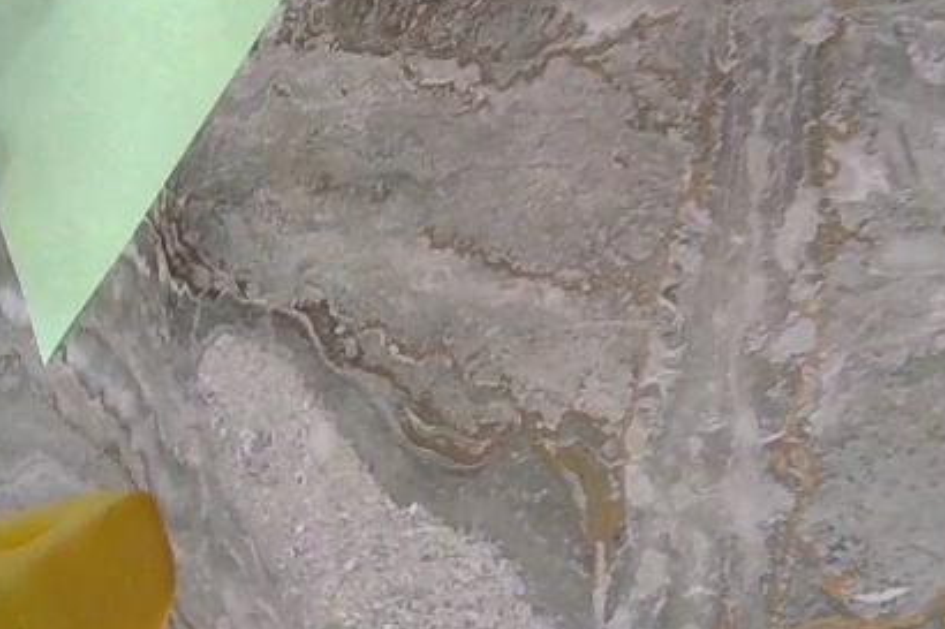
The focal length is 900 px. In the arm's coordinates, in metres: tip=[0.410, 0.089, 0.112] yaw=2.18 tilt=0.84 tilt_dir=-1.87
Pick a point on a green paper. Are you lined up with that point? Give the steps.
Green paper: at (102, 33)
Going straight down, the gripper lands at: (894, 447)
Offset right in the picture: about -0.293 m
Offset up in the picture: about 0.147 m
Picture right, in the arm's axes = (cos(yaw), sin(yaw)) = (cos(2.18), sin(2.18)) = (-0.572, 0.820)
Picture up, in the arm's axes = (-sin(yaw), cos(yaw)) = (-0.820, -0.572)
Move = offset right * picture right + offset up * picture up = -0.293 * (-0.572, 0.820) + 0.147 * (-0.820, -0.572) = (0.047, -0.324) m
Goal = tip + move = (0.410, 0.089) + (0.047, -0.324) = (0.457, -0.235) m
Distance to move = sqrt(0.047^2 + (-0.324)^2) = 0.327 m
Lined up (within 0.02 m)? 0.327 >= 0.02, so no
